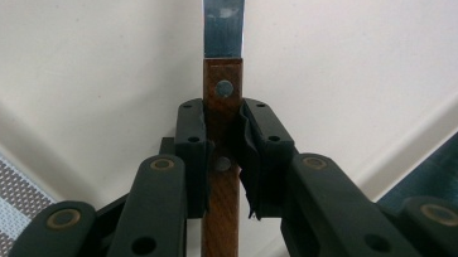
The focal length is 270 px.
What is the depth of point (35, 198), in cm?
11.2
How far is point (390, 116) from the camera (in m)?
0.150
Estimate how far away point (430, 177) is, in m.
0.189
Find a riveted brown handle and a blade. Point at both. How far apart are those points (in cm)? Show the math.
Riveted brown handle: pixel (222, 69), depth ≈ 9.0 cm
Blade: pixel (220, 15), depth ≈ 8.5 cm
Difference in the image plane ≈ 1.6 cm
Depth difference = 9.0 − 8.5 = 0.5 cm
Distance = √(difference in the image plane² + depth difference²) = √(1.6² + 0.5²) = 1.7 cm
